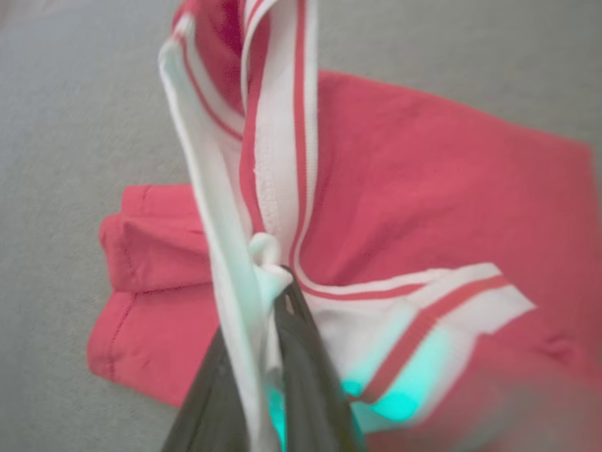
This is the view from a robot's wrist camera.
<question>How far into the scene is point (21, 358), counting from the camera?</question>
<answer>19.9 cm</answer>
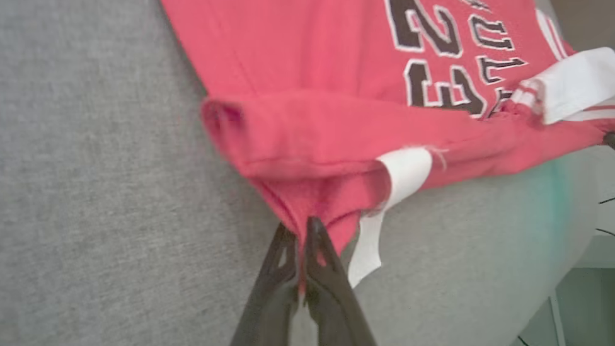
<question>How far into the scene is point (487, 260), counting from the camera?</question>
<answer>23.0 cm</answer>
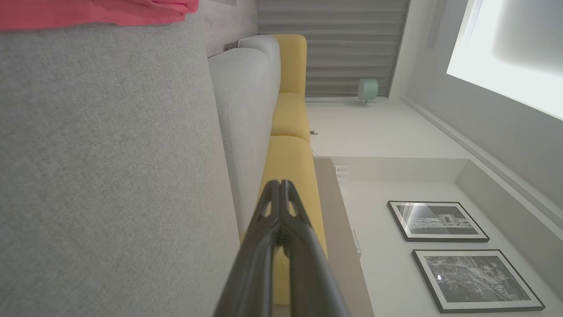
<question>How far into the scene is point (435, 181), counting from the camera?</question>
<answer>228.2 cm</answer>
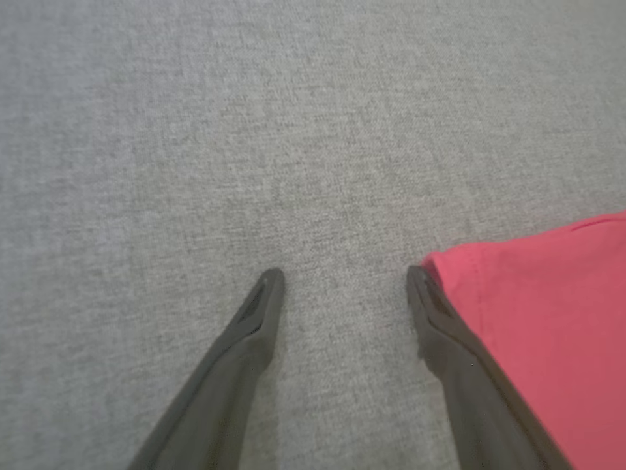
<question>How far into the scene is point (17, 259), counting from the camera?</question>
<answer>8.7 cm</answer>
